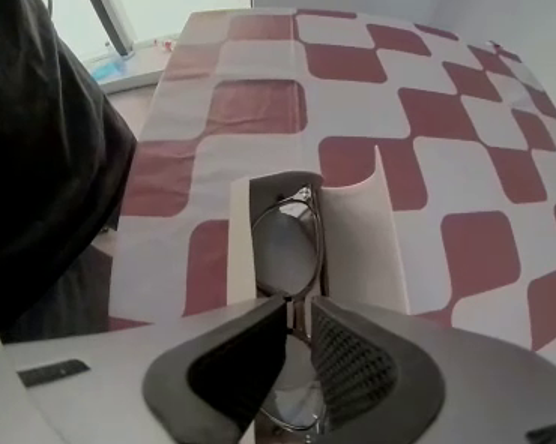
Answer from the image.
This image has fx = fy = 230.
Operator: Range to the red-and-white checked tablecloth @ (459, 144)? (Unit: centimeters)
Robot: 16.8
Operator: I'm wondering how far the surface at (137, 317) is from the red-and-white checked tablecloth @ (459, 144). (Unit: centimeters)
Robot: 29.9
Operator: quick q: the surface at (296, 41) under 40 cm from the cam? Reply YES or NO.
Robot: YES
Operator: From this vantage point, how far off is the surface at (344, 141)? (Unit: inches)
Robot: 6.7
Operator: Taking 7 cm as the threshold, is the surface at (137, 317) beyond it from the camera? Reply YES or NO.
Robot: YES
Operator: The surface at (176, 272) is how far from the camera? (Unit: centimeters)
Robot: 14.6
